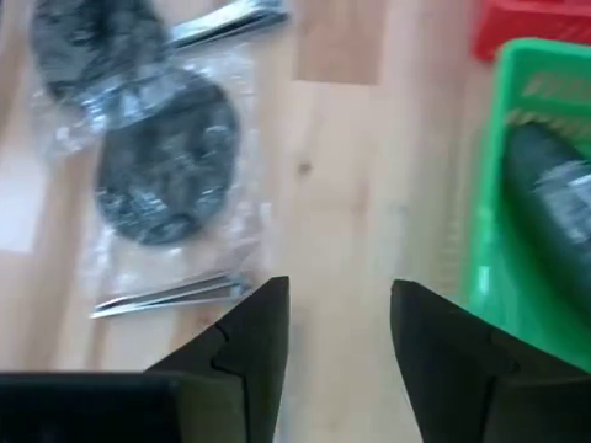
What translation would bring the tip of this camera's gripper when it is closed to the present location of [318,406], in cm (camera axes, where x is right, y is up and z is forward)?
(-0.2, -6.9, 7.8)

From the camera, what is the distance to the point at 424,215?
19.8cm

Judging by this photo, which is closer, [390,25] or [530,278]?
[530,278]

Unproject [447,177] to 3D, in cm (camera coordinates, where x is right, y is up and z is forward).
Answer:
(7.7, 2.2, 20.0)

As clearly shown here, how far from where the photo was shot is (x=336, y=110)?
21.3cm

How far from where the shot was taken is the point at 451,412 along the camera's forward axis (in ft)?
0.231

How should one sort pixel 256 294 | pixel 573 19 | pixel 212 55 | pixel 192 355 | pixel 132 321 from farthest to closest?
pixel 212 55 > pixel 132 321 > pixel 573 19 > pixel 256 294 > pixel 192 355

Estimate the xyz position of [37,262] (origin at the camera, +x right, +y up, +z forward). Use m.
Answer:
(-0.138, -0.022, 0.214)

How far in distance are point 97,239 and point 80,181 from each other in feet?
0.114

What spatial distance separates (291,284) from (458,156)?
0.107 metres

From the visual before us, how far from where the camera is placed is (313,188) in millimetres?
206

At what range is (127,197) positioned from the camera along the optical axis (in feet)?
0.691

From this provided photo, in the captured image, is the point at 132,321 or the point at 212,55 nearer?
the point at 132,321

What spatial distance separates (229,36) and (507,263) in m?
0.191

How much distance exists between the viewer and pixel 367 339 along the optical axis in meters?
0.190

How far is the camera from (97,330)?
20.4cm

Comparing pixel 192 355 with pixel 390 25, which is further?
pixel 390 25

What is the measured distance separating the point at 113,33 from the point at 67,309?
153mm

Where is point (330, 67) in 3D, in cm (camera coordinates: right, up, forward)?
(1.9, 8.5, 21.7)

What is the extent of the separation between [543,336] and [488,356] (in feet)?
0.491

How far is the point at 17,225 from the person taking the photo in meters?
0.219

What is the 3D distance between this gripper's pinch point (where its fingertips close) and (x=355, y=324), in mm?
90

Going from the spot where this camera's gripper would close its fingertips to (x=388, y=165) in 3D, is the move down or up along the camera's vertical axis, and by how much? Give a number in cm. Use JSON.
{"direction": "up", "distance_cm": 4.8}

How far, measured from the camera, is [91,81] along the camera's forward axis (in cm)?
22.2

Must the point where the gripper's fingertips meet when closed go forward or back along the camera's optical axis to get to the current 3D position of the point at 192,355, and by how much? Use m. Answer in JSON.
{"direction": "back", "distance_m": 0.045}

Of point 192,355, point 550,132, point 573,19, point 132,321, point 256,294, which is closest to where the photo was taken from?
point 192,355

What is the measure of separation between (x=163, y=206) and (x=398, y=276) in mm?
125
